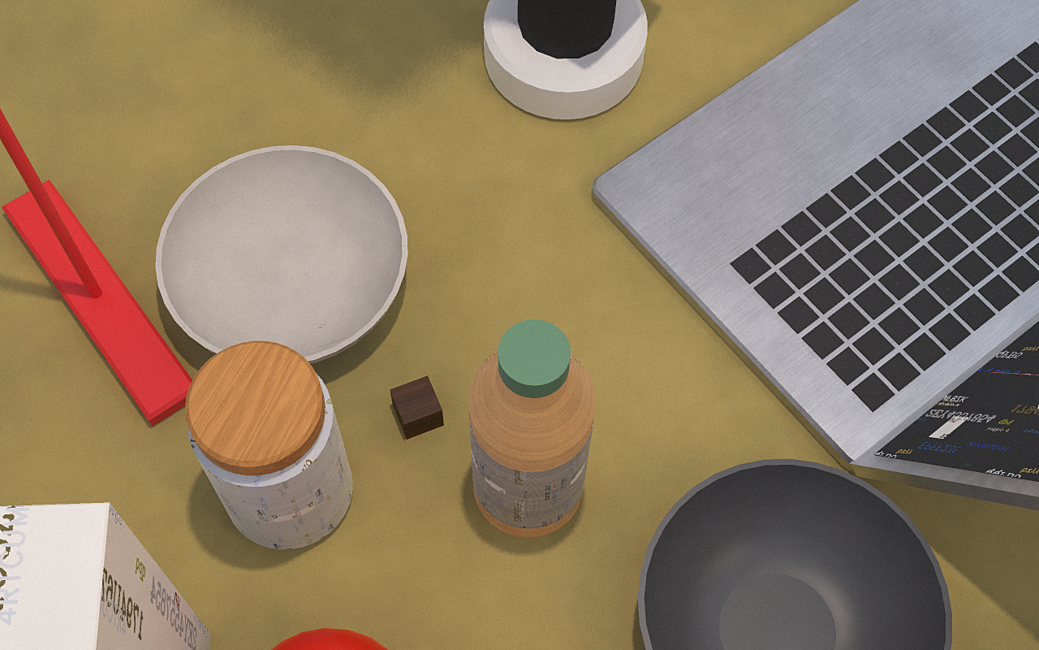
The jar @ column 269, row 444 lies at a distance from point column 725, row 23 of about 414 mm.
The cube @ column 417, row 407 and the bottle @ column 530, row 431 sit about 132 mm from each other.
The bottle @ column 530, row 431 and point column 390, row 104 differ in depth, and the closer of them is the bottle @ column 530, row 431.
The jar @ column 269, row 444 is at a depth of 603 mm.
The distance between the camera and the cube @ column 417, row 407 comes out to 718 mm.
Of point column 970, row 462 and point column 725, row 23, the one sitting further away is point column 725, row 23.
